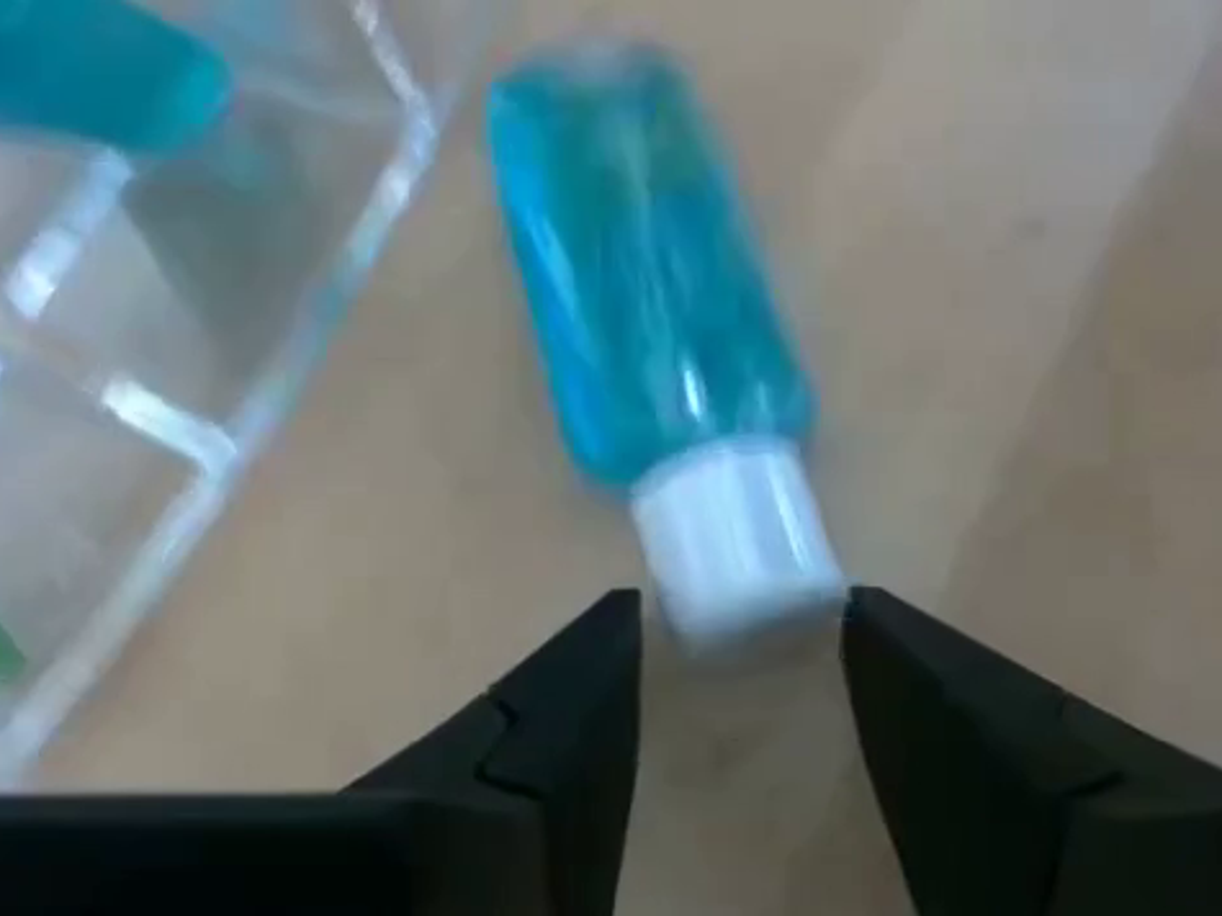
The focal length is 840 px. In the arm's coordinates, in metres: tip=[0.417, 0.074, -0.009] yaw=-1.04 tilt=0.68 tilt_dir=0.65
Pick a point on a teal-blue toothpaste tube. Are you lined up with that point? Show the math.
Teal-blue toothpaste tube: at (654, 284)
Going straight down, the gripper lands at: (739, 616)
Gap right in the picture: about -0.008 m
Gap up in the picture: about 0.035 m
Picture right, in the arm's axes = (cos(yaw), sin(yaw)) = (cos(-1.04), sin(-1.04)) = (0.506, -0.862)
Picture up, in the arm's axes = (-sin(yaw), cos(yaw)) = (0.862, 0.506)
Move = gap right * picture right + gap up * picture up = -0.008 * (0.506, -0.862) + 0.035 * (0.862, 0.506) = (0.026, 0.025) m
Target = tip + move = (0.417, 0.074) + (0.026, 0.025) = (0.443, 0.099) m
Distance to move = sqrt(0.026^2 + 0.025^2) = 0.036 m
Lined up (within 0.02 m)? 0.036 >= 0.02, so no
